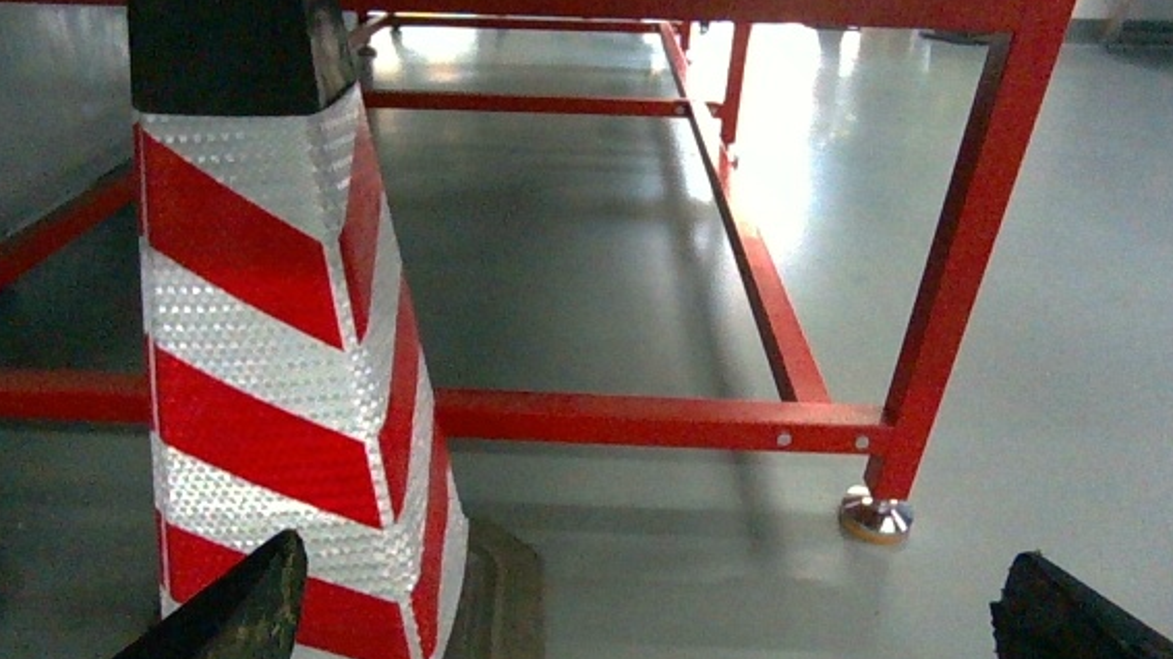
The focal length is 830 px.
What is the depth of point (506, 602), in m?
0.781
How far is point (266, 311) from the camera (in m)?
0.489
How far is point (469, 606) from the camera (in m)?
0.768
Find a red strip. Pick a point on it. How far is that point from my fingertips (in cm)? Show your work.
Where the fingertips would meet: pixel (634, 557), depth ≈ 10.1 cm
Red strip: pixel (206, 228), depth ≈ 46.8 cm
Forward = object depth - fingertip depth = 46.8 - 10.1 = 36.7 cm
Right of the fingertips ≈ -21.0 cm
Down from the fingertips ≈ -10.3 cm
Total distance = sqrt(forward^2 + right^2 + down^2) = sqrt(36.7^2 + (-21.0)^2 + (-10.3)^2) = 43.5 cm
